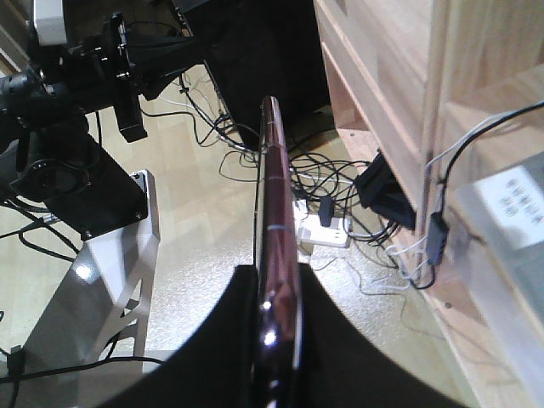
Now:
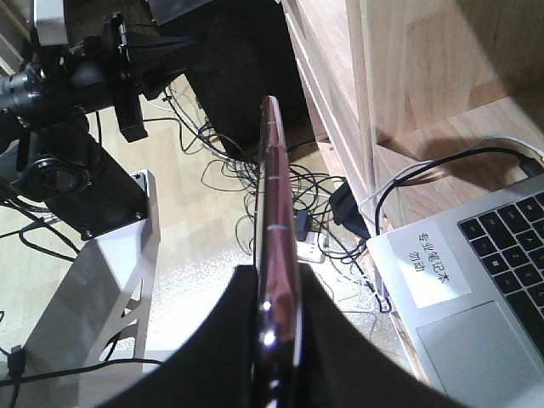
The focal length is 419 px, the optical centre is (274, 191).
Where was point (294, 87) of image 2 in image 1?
[312, 76]
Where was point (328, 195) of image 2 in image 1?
[350, 182]
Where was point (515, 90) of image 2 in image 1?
out of view
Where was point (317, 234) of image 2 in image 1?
[341, 219]
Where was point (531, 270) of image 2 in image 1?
out of view
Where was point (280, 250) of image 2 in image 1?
moved
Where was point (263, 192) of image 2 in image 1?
moved
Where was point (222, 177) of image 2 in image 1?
[240, 167]
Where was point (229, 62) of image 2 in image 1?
[251, 50]
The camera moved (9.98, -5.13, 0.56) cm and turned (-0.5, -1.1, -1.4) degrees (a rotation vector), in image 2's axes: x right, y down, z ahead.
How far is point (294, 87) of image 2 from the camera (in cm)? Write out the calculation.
Same point in image 1: (312, 76)
Lens distortion: small
Without the rotation = (312, 76) rotated by (0.5, 1.1, 1.4) degrees = (323, 73)
Shift in x = 323 - 294 = 29 px
Pixels from centre = 323 - 274 = 49 px
Depth = (focal length · move right - pixels from centre · move ahead) / shift = (419 · 9.98 - 49 · 0.56) / 29 = (4181.62 - 27.44) / 29 = 4154.18 / 29 = 143.2 cm
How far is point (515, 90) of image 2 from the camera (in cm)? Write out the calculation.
Same point in image 1: out of view, so can't triangulate
Depth by eye ≈ 48.6 cm
